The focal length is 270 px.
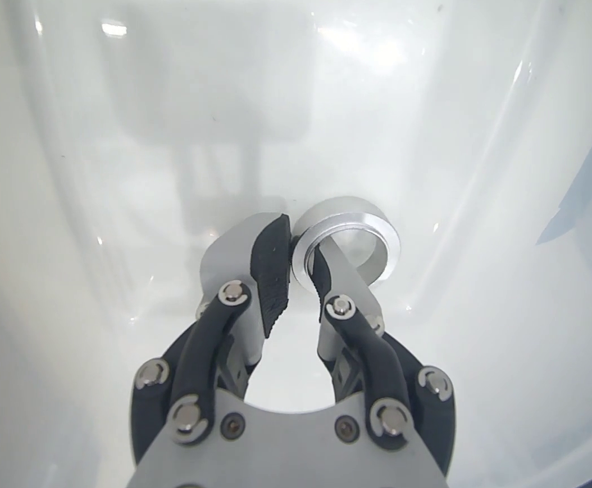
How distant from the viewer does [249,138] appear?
98mm

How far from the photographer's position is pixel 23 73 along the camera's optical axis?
0.247 feet

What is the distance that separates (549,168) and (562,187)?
18 millimetres

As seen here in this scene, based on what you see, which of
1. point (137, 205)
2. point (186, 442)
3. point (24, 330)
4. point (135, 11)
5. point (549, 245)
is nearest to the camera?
point (186, 442)

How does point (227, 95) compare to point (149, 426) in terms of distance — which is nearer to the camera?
point (149, 426)

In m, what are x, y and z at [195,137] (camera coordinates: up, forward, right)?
(0.039, 0.095, -0.036)

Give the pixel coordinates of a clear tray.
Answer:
(501, 154)

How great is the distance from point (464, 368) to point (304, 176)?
219 millimetres

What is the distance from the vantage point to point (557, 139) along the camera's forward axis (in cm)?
11.5

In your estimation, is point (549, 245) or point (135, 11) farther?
point (549, 245)

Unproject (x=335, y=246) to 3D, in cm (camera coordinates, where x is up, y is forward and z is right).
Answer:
(-0.1, 11.8, 1.7)

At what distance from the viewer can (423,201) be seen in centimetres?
12.5

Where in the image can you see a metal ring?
[355,207]

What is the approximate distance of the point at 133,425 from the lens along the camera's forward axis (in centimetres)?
6.1

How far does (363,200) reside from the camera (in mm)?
119

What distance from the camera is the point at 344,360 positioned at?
80 millimetres

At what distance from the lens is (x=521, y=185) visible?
4.96 inches

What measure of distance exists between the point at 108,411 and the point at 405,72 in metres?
0.267

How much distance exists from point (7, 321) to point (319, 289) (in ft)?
0.522
